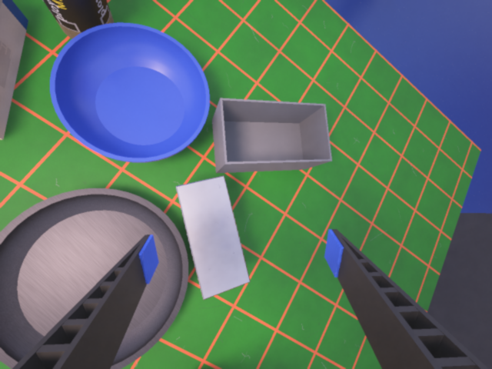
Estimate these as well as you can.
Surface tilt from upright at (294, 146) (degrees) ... 90°
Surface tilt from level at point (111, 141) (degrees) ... 39°
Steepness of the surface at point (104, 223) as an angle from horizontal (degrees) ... 0°
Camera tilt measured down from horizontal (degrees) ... 72°
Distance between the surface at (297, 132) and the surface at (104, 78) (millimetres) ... 200 mm
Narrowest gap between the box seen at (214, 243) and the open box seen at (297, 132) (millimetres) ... 8 mm
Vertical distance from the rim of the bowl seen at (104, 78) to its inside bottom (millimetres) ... 27 mm
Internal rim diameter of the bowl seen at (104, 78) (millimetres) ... 112 mm
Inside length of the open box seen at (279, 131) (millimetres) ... 101 mm
